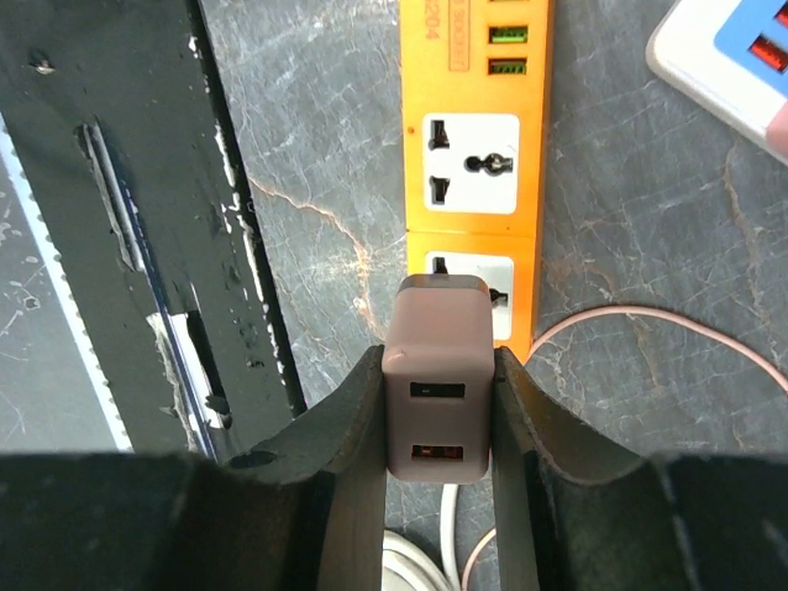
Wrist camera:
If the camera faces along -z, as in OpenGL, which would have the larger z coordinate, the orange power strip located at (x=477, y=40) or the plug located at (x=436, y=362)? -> the plug
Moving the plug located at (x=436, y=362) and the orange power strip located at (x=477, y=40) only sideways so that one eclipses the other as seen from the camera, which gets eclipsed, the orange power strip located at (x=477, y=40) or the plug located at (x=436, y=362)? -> the orange power strip
